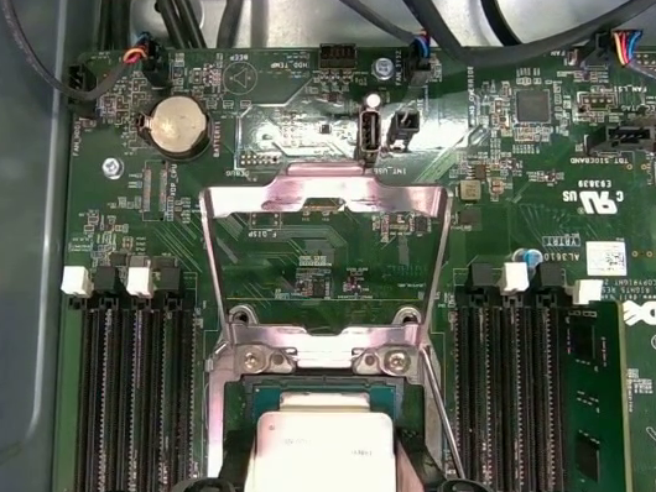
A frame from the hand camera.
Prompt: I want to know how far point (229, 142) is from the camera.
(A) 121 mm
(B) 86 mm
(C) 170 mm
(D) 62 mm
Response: C

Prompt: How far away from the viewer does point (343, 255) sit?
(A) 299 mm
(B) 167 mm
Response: B

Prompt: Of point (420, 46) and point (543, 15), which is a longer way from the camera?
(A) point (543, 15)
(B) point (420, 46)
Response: A

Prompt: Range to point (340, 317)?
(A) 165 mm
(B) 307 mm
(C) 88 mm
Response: A

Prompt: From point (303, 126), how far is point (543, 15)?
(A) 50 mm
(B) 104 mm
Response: B

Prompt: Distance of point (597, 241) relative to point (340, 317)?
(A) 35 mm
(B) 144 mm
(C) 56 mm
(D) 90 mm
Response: D

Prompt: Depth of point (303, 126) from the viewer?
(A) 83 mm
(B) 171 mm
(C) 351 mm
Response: B

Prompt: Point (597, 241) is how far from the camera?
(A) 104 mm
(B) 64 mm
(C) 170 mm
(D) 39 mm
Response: C

